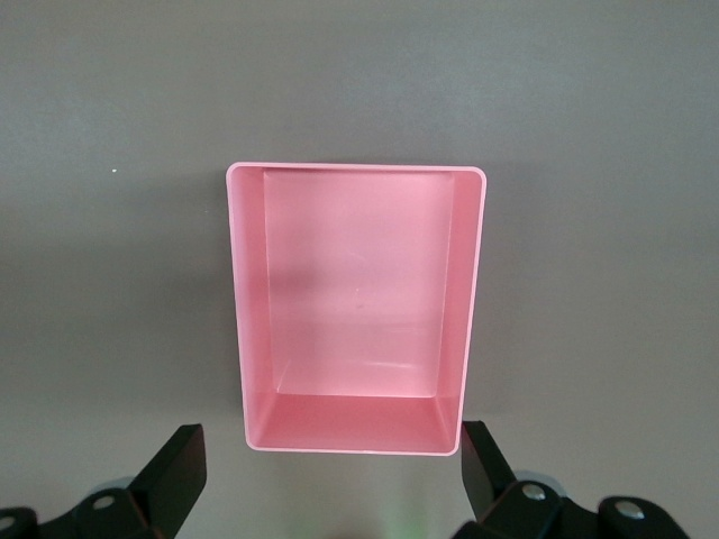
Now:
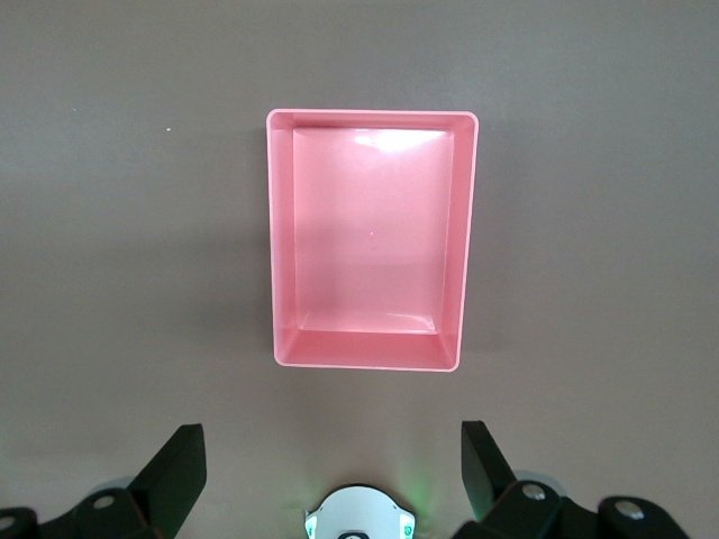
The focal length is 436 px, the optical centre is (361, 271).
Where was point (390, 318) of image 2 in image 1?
[379, 381]
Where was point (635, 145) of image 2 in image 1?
[664, 191]
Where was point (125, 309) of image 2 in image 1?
[74, 372]
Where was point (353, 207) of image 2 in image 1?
[335, 260]
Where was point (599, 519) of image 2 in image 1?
on the gripper
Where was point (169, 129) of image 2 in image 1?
[114, 170]
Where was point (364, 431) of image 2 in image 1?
[351, 498]
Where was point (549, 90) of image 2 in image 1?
[568, 127]
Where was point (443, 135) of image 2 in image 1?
[441, 179]
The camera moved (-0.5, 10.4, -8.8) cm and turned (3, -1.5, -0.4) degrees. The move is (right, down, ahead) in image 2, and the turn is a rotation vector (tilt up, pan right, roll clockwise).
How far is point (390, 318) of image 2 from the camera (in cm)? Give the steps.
Match in image 1: (379, 381)
Lens distortion: small
Without the rotation = (379, 381) rotated by (-3, 1.5, 0.4) degrees = (390, 406)
Parallax in y = 406 − 318 = 88 px
Pixels from centre = 406 − 271 = 135 px
Depth = (focal length × move down − pixels from centre × move ahead) / parallax = (436 × 10.4 − 135 × (-8.8)) / 88 = (4534.4 − (-1188)) / 88 = 5722.4 / 88 = 65.0 cm
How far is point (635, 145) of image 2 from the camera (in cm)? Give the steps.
Match in image 1: (664, 191)
Lens distortion: small
Without the rotation = (664, 191) rotated by (-3, 1.5, 0.4) degrees = (679, 215)
Parallax in y = 215 − 145 = 70 px
Pixels from centre = 215 − 271 = -56 px
Depth = (focal length × move down − pixels from centre × move ahead) / parallax = (436 × 10.4 − (-56) × (-8.8)) / 70 = (4534.4 − 492.8) / 70 = 4041.6 / 70 = 57.7 cm
